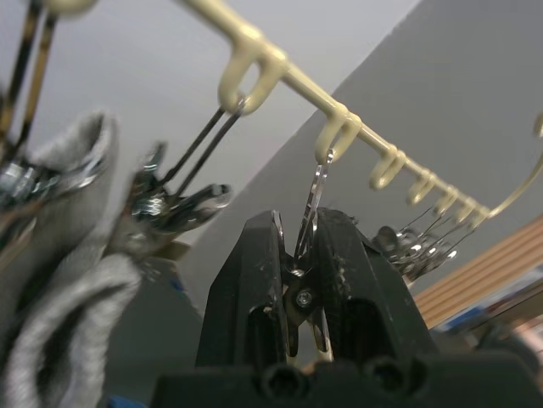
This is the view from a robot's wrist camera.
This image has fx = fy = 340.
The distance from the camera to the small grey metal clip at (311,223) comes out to 3.7 inches.
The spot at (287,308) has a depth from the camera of 3.5 inches.
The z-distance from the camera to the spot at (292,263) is 3.6 inches.
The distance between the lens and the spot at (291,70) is 4.4 inches.
